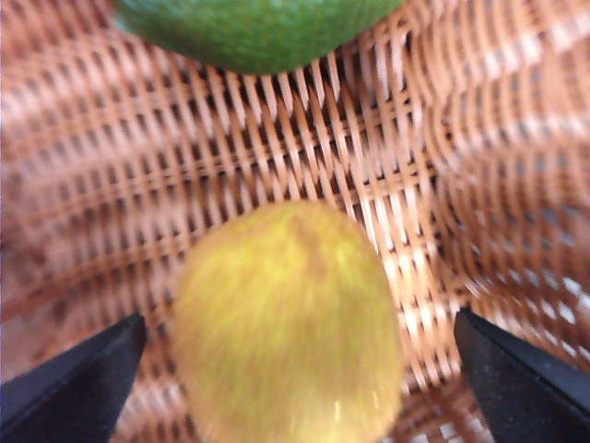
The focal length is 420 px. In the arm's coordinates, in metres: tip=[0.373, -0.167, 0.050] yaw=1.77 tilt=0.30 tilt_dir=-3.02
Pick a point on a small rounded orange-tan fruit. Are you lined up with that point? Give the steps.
Small rounded orange-tan fruit: pixel (291, 324)
Going straight down, the gripper lands at: (305, 323)
Offset right in the picture ≈ -0.004 m
Offset up in the picture ≈ 0.010 m
Picture right, in the arm's axes = (cos(yaw), sin(yaw)) = (cos(1.77), sin(1.77)) = (-0.198, 0.980)
Picture up, in the arm's axes = (-sin(yaw), cos(yaw)) = (-0.980, -0.198)
Move = offset right × picture right + offset up × picture up = -0.004 × (-0.198, 0.980) + 0.010 × (-0.980, -0.198) = (-0.009, -0.006) m
New position = tip + move = (0.373, -0.167) + (-0.009, -0.006) = (0.364, -0.173) m
Length of the move = √((-0.009)² + (-0.006)²) = 0.011 m
Lined up (within 0.02 m)? 0.011 < 0.02, so yes
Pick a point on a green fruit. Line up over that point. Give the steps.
Green fruit: pixel (253, 28)
Going straight down, the gripper lands at: (305, 323)
Offset right in the picture ≈ -0.012 m
Offset up in the picture ≈ 0.074 m
Picture right, in the arm's axes = (cos(yaw), sin(yaw)) = (cos(1.77), sin(1.77)) = (-0.198, 0.980)
Picture up, in the arm's axes = (-sin(yaw), cos(yaw)) = (-0.980, -0.198)
Move = offset right × picture right + offset up × picture up = -0.012 × (-0.198, 0.980) + 0.074 × (-0.980, -0.198) = (-0.070, -0.026) m
New position = tip + move = (0.373, -0.167) + (-0.070, -0.026) = (0.303, -0.193) m
Length of the move = √((-0.070)² + (-0.026)²) = 0.075 m
Already lined up (within 0.02 m)? 0.075 ≥ 0.02, so no
